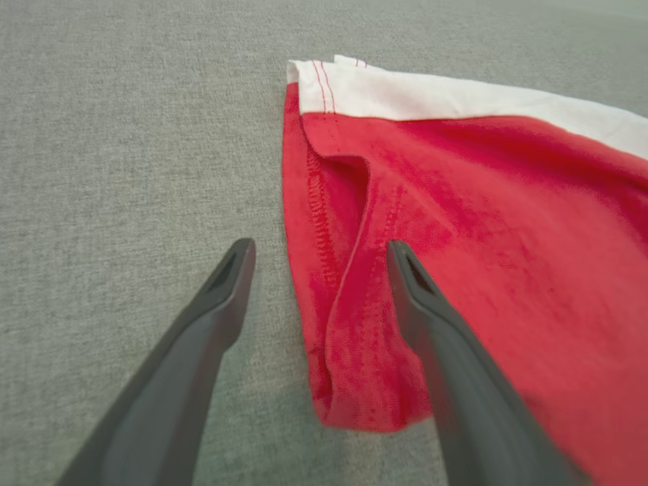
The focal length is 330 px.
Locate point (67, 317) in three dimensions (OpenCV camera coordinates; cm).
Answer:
(-8.1, 2.4, 9.9)

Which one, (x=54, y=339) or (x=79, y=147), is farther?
(x=79, y=147)

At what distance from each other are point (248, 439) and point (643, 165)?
19.7 centimetres

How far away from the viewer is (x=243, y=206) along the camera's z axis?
12.9 centimetres

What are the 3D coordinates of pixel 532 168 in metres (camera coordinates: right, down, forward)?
(0.097, -0.035, 0.155)

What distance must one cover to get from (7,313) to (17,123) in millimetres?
82

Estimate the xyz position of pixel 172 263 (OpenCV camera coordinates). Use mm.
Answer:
(-53, 7, 114)

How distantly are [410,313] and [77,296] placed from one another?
4.07 inches

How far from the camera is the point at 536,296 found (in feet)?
0.419

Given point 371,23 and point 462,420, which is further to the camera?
point 371,23

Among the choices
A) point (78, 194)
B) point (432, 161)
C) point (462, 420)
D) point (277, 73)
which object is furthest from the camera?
point (277, 73)

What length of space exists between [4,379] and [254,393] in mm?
73

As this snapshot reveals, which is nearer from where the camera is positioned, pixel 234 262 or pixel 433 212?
pixel 234 262

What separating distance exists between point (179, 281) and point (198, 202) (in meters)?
0.032

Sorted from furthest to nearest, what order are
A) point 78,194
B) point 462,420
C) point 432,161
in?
point 432,161 → point 78,194 → point 462,420

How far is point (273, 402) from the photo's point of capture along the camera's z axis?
0.103 metres

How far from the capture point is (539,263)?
0.132 m

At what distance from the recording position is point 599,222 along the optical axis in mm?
149

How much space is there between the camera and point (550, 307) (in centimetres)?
12.6

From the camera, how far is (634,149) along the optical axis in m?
0.154

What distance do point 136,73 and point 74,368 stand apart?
5.21 inches

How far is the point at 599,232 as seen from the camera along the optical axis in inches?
5.79

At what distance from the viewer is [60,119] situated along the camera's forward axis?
130 mm
